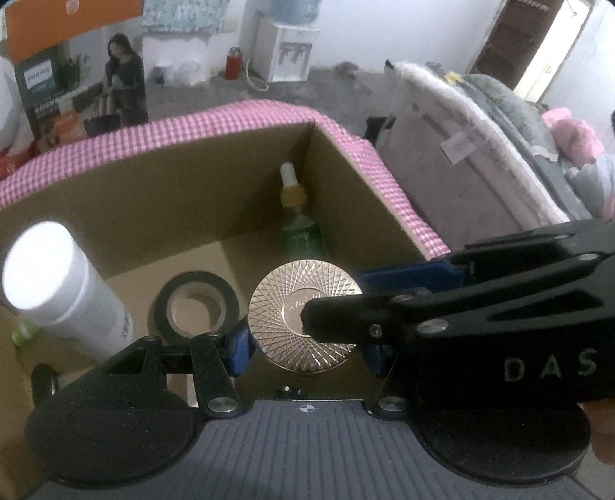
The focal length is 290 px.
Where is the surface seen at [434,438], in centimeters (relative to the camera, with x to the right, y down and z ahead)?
(2.7, 3.9, 4.8)

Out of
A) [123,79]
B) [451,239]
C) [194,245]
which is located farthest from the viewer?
[123,79]

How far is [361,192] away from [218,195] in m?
0.103

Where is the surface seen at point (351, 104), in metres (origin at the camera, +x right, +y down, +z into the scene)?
(0.235, -0.828, 1.430)

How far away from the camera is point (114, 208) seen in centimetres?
15.7

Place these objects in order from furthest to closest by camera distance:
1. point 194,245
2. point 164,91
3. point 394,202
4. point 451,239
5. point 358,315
point 164,91, point 451,239, point 394,202, point 194,245, point 358,315

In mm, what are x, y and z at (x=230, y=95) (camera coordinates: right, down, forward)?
(-383, -778, 1220)

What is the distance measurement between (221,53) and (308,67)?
498 millimetres

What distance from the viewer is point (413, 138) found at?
58.9 centimetres

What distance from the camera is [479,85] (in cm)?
55.4

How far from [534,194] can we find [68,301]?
0.584 m

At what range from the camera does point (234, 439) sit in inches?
1.97

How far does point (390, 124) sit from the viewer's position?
2.121 feet

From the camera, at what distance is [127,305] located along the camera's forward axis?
0.640 feet

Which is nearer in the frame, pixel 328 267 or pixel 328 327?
pixel 328 327

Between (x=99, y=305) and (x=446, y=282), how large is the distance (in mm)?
182

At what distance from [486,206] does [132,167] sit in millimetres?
560

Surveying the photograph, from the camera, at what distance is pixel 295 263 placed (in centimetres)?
13.9

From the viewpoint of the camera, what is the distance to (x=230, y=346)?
102 millimetres

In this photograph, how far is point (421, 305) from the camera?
7.5cm

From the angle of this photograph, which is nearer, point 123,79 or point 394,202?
point 394,202

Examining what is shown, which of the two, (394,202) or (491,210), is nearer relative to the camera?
(394,202)

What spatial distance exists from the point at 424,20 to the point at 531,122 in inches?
68.79
